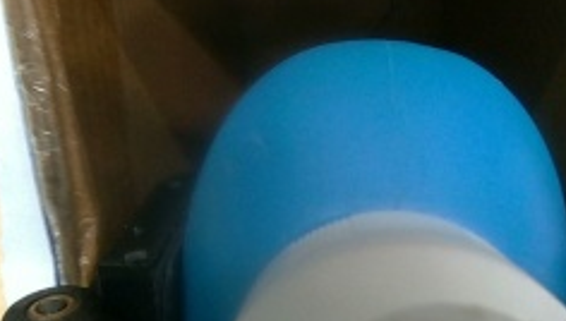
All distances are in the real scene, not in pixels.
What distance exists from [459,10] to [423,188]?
15.1cm

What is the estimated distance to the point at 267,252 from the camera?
2.54 inches

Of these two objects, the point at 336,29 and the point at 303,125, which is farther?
the point at 336,29

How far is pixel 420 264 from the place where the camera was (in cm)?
5.3

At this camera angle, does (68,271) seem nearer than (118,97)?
Yes

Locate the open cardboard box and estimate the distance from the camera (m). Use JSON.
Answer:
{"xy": [104, 101], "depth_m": 0.096}

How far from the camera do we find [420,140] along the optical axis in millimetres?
66

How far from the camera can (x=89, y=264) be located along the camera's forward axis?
73 millimetres

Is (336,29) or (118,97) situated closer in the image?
(118,97)

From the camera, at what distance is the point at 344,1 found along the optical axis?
0.229m

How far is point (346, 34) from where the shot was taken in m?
0.231

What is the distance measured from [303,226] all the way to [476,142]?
0.026 m

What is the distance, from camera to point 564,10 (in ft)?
0.343

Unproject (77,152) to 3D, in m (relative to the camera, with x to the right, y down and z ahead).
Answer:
(-0.033, -0.001, 0.084)

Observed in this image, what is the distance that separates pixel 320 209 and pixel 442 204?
15mm

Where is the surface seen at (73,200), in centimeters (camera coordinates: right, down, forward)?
(-3.3, 0.6, 8.3)

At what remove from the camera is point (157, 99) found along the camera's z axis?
10.5 centimetres

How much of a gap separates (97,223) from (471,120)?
5.4 centimetres

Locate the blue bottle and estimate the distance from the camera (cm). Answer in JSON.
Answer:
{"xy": [380, 173], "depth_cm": 6.4}
